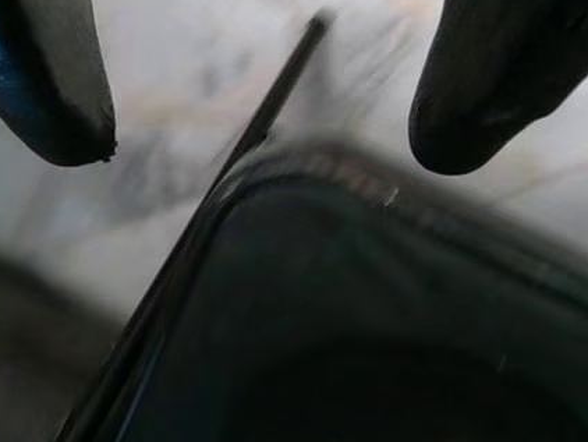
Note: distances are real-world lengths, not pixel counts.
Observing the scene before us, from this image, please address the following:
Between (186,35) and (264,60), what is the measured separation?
10.0 cm

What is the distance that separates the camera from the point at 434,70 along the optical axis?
9.0cm

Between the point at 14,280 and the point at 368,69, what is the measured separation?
555 millimetres

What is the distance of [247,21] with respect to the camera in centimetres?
64.2

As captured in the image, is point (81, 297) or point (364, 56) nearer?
point (364, 56)

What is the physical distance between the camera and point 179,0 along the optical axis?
0.646 m

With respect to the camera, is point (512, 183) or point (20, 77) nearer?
point (20, 77)

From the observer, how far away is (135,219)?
2.530 ft

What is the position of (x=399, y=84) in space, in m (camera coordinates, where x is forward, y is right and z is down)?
(0.636, 0.118, -0.155)

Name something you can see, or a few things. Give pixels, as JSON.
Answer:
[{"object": "thin black rod", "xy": [229, 165]}]

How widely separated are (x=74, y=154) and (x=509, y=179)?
0.627m

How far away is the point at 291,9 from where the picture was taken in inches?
24.73

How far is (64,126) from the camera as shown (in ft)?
0.264

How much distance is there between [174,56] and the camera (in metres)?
0.671

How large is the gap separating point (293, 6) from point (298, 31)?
2.8 centimetres

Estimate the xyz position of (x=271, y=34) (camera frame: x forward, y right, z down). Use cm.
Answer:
(64.4, -2.7, -21.8)

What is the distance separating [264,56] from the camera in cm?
65.4

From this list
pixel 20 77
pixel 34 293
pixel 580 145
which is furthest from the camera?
pixel 34 293
